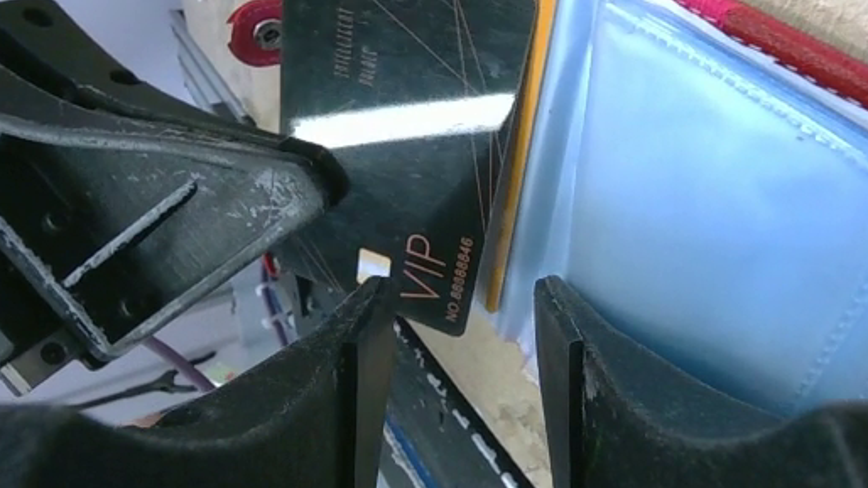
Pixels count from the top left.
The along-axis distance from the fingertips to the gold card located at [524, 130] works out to 1.5 cm.
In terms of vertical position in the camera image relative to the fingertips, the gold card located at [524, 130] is further up.
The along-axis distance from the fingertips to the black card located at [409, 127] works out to 2.5 cm.
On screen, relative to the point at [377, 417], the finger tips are higher.
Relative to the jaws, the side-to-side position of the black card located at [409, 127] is 1.2 cm left.
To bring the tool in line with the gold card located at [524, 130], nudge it right.
